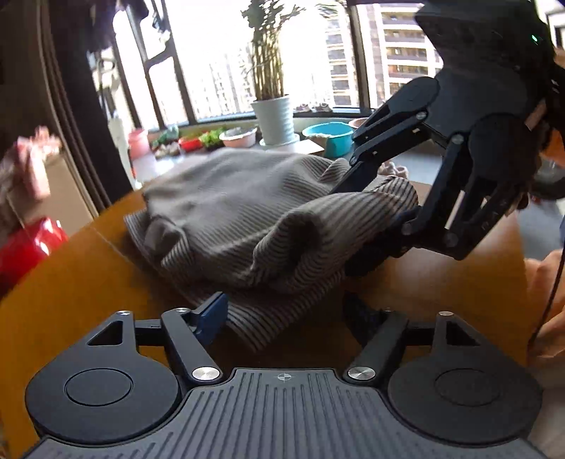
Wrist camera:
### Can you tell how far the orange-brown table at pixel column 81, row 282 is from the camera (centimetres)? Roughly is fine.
24 cm

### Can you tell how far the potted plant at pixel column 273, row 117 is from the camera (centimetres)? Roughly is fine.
178 cm

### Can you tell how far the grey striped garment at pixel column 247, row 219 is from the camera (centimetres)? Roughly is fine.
20 cm

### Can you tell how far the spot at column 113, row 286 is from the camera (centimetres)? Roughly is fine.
23 cm

